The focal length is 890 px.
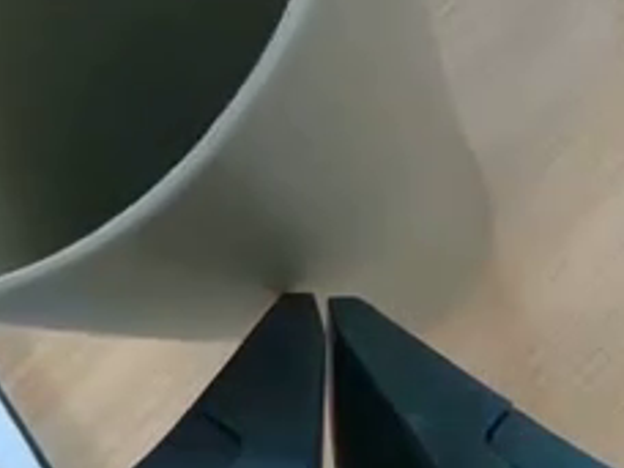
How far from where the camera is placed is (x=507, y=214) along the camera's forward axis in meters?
0.189

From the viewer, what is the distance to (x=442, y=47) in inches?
8.00

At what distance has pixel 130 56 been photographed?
0.479 feet

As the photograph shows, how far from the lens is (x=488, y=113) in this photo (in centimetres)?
19.6

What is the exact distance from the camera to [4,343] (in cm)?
22.5

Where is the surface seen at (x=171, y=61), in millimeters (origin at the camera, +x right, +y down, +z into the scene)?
(-24, -30, 151)

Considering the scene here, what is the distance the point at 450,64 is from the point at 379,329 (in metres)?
0.120

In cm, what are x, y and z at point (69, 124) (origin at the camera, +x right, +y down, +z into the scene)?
(-4.0, -1.8, 14.2)

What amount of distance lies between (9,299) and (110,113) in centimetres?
7.4

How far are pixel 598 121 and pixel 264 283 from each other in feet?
0.364

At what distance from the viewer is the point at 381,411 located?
7.8 centimetres

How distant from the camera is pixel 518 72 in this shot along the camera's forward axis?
19.5 centimetres

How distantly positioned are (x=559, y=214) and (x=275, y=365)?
0.378 ft

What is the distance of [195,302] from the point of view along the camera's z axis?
0.096m

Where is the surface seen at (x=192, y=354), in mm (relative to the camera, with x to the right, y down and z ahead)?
(-28, 28, 209)

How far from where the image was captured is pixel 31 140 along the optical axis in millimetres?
136
